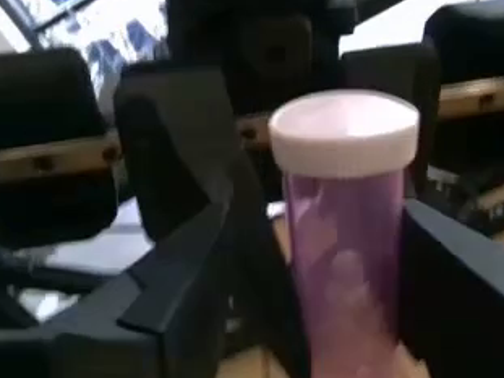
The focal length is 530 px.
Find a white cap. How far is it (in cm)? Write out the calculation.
Location: (344, 132)
Edges: (271, 133), (417, 133)
Span in pixels = 417 - 271 = 146 px
True span: about 2.5 cm
Depth = focal length * true span / span in pixels = 530 * 2.5 / 146 = 9.1 cm
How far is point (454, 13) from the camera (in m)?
0.162
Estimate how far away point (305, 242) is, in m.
0.093
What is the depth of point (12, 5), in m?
3.069
